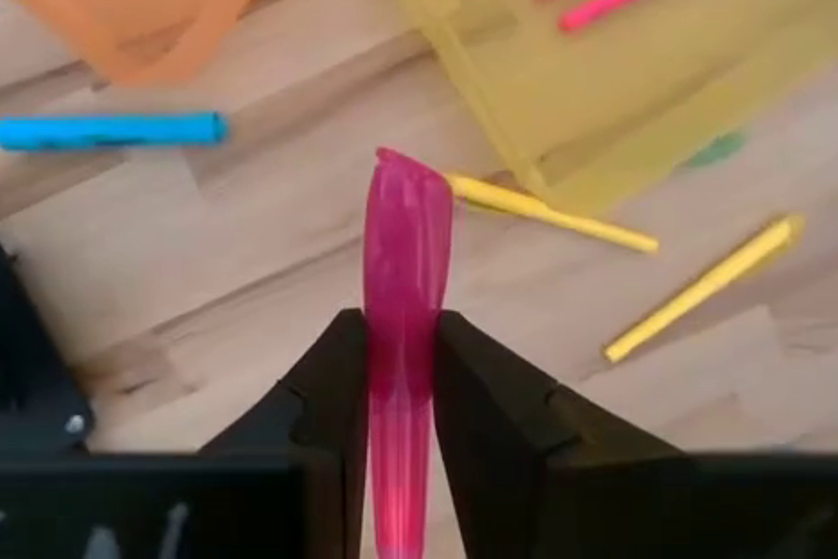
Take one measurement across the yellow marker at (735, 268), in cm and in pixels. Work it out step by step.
True size ≈ 14.1 cm
Edge pixels: (612, 360), (802, 219)
Size in the image = √((802 − 612)² + (360 − 219)²) = 237 px
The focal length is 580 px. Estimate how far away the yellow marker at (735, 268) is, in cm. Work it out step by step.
Depth = focal length × true size / size in the image = 580 × 14.1 / 237 = 34.5 cm
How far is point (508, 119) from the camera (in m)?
0.333
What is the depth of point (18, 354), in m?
0.317
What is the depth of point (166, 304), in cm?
34.2
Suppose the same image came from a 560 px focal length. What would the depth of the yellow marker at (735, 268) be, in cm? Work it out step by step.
Depth = focal length × true size / size in the image = 560 × 14.1 / 237 = 33.3 cm
